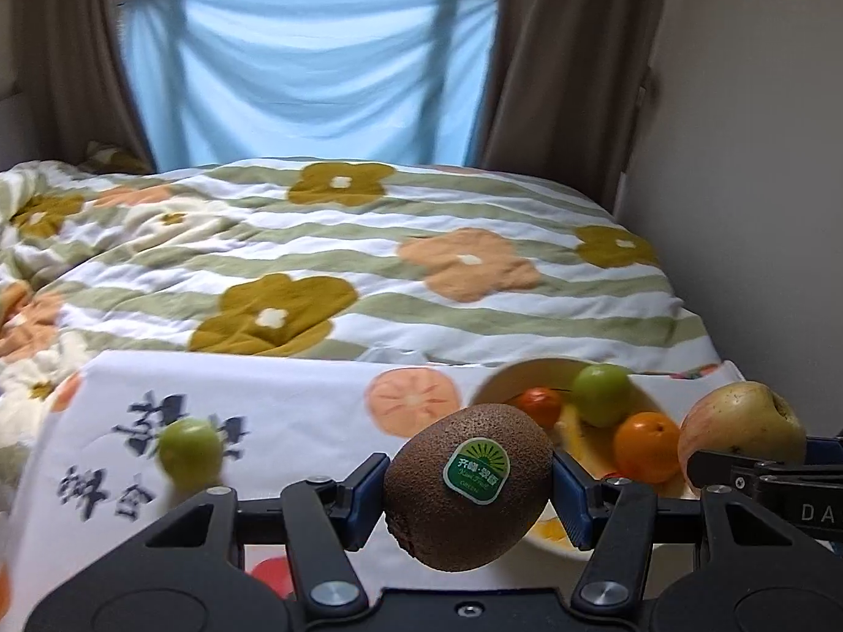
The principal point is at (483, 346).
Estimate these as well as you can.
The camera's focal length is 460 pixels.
Operator: quick one: x, y, z of the apple from the camera in inches? axes x right, y down, z forward.
Robot: (4.9, 1.2, 7.1)
Operator: Please provide the camera-relative position of the brown kiwi as an (x, y, z) triple in inches, using the convention x right, y down, z forward.
Robot: (0.0, 1.4, 4.8)
